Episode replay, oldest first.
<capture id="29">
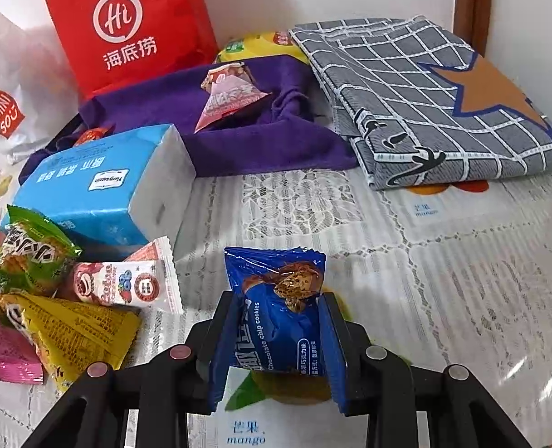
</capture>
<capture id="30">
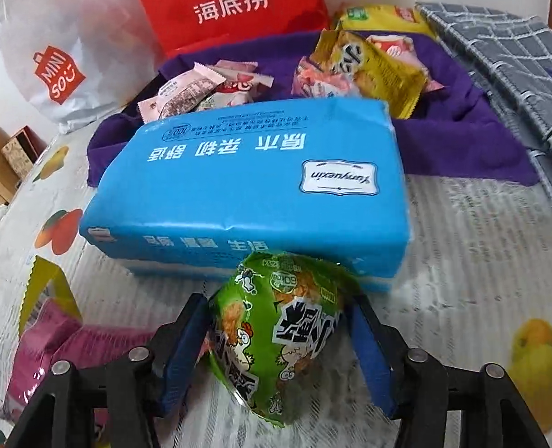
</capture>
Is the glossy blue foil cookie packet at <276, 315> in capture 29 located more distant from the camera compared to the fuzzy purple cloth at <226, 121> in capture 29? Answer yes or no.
no
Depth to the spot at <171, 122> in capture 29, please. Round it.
approx. 30 cm
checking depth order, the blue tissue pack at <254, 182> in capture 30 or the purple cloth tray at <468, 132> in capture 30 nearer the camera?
the blue tissue pack
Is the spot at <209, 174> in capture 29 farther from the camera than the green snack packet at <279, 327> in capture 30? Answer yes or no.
yes
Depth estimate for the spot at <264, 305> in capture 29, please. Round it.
approx. 11 cm
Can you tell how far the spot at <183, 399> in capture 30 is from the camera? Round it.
approx. 11 cm
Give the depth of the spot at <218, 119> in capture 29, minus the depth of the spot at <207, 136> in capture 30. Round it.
12 cm
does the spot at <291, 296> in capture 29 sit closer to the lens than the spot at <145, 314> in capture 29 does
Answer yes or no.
yes
